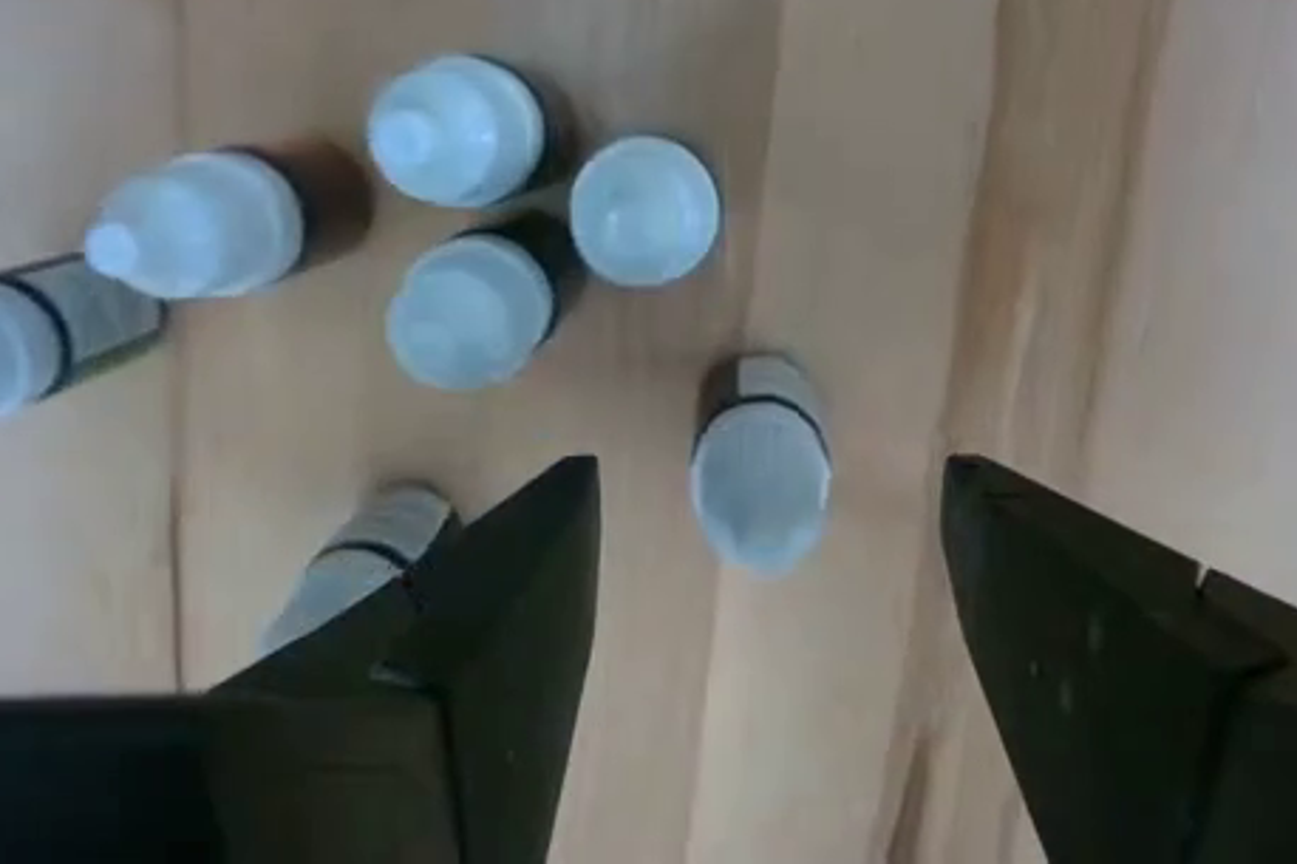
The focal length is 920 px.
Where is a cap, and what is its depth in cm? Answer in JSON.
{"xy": [641, 199], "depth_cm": 10.3}
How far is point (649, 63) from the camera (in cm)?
13.5
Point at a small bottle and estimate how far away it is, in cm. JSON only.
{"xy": [32, 327], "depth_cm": 12.1}
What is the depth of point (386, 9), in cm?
13.5
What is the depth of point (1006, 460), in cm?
14.8
